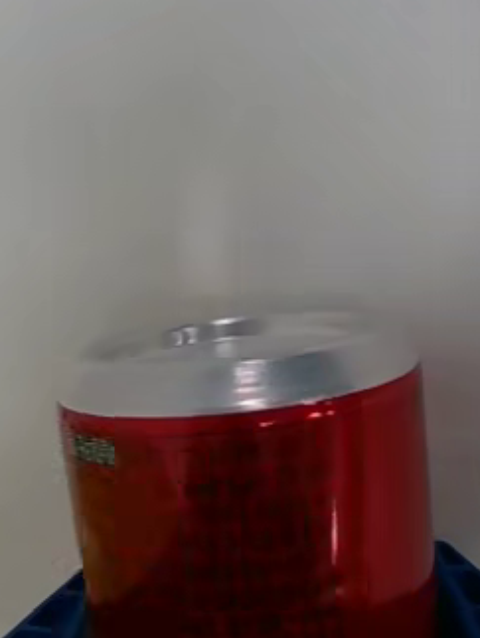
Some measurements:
[request] Would you say the spot at (22, 38) lies more than 3 inches from where the camera is? Answer yes or no.
[reply] yes
[request] Which is farther out, the spot at (10, 157) or the spot at (429, 180)?
[reply] spot at (10, 157)
[request] what is distance of the spot at (311, 315) to the camera
Report lengths in inches. A rough figure will do. Digits only.
[reply] 5
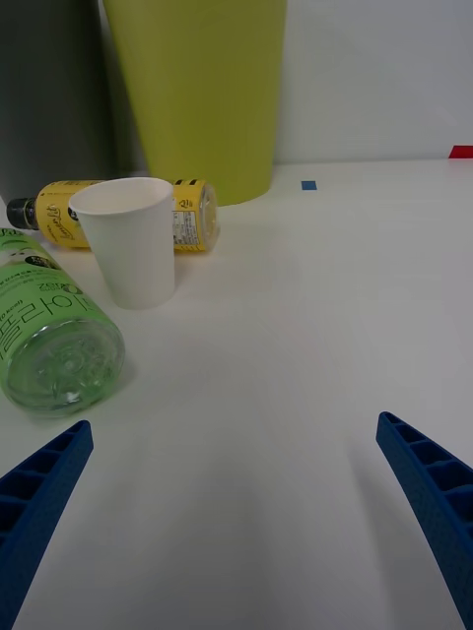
[request] Would you say the spot at (336, 439) lies more than 10 inches from where the camera is? Answer yes or no.
[reply] no
[request] Which is farther out, the spot at (26, 68) or the spot at (211, 595)?
[reply] spot at (26, 68)
[request] what is distance of the spot at (359, 573) to the camera
Report lengths in inches. A rough figure will do. Digits only.
[reply] 6
